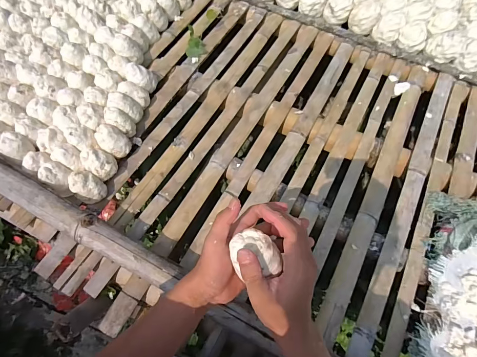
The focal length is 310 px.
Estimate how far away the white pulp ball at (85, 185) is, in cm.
69.1
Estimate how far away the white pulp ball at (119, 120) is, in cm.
76.9
